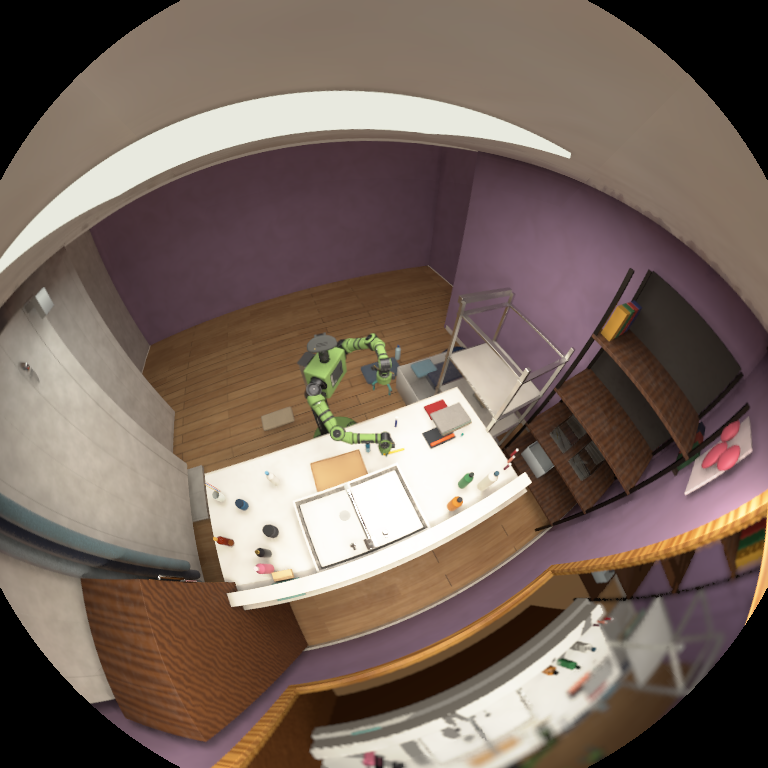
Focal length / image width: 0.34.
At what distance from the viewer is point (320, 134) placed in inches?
33.18

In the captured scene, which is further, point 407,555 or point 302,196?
point 302,196

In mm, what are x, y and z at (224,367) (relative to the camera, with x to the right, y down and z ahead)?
(-2381, -246, 3408)

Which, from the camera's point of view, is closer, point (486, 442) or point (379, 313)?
point (486, 442)

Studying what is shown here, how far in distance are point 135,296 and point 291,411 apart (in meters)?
3.79

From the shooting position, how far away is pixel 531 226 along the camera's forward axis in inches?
74.45

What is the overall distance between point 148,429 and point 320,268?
3885 millimetres

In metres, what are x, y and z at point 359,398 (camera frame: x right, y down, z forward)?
(-0.296, 0.175, 3.151)

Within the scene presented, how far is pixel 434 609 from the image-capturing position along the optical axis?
159.5 centimetres

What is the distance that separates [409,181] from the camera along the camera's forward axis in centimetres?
372.7

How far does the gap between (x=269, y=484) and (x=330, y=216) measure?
13.666 feet

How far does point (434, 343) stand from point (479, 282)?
117.5 centimetres

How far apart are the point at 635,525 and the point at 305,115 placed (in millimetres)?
1971

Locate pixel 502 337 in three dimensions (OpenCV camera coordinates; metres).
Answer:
(1.416, -0.556, 2.879)

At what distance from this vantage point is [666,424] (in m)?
0.81

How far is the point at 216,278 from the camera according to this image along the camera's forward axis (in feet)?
11.98

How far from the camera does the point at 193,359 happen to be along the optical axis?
3.50 metres

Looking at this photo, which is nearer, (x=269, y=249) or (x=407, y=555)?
(x=407, y=555)

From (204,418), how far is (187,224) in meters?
3.01

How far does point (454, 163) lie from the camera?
330.7 cm

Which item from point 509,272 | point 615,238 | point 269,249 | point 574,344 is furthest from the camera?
point 269,249

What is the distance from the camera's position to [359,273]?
4918 mm

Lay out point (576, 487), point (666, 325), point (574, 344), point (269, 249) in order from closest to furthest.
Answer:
point (666, 325) → point (576, 487) → point (574, 344) → point (269, 249)
